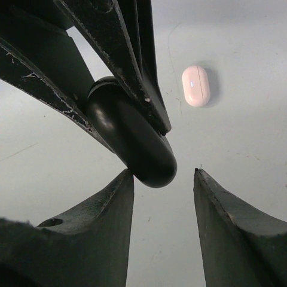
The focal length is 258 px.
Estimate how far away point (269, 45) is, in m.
0.43
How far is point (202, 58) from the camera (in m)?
0.43
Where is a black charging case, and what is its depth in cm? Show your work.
Position in the image: (130, 137)
Opposite edges: (91, 90), (171, 181)
Span in pixels = sqrt((171 - 91)**2 + (181 - 90)**2) = 121 px
Physical span ~ 6.2 cm
Depth = focal length * physical span / span in pixels = 258 * 6.2 / 121 = 13.2 cm
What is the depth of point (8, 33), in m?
0.10
